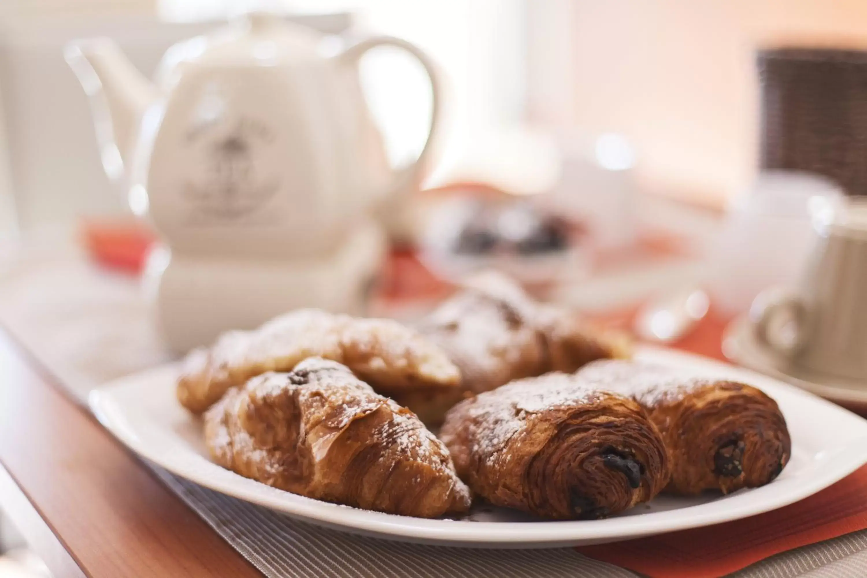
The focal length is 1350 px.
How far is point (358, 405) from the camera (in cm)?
54.5
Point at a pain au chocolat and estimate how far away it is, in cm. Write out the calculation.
Pixel: (557, 449)
Edge pixels: (441, 431), (668, 466)
Size in pixels = √((668 - 441)² + (466 - 431)²) = 230 px
Real size ≈ 9.2 cm
Depth = focal length × real size / size in pixels = 1350 × 9.2 / 230 = 54.0 cm
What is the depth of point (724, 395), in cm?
56.1
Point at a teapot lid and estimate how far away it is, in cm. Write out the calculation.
Pixel: (246, 44)
Edge pixels: (163, 58), (322, 35)
Size in pixels = √((322 - 163)² + (58 - 35)²) = 161 px
Real size ≈ 9.0 cm
Depth = focal length × real size / size in pixels = 1350 × 9.0 / 161 = 75.5 cm
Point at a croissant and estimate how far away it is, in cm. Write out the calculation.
Pixel: (317, 338)
Edge pixels: (185, 361), (445, 353)
Size in pixels = √((445 - 185)² + (361 - 353)²) = 260 px
Real size ≈ 11.5 cm
Depth = focal length × real size / size in pixels = 1350 × 11.5 / 260 = 59.7 cm
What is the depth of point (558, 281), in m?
0.860
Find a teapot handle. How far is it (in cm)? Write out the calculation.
Pixel: (435, 104)
Edge pixels: (388, 36), (416, 179)
Size in pixels = √((416 - 388)² + (179 - 36)²) = 146 px
Real size ≈ 8.2 cm
Depth = focal length × real size / size in pixels = 1350 × 8.2 / 146 = 75.8 cm
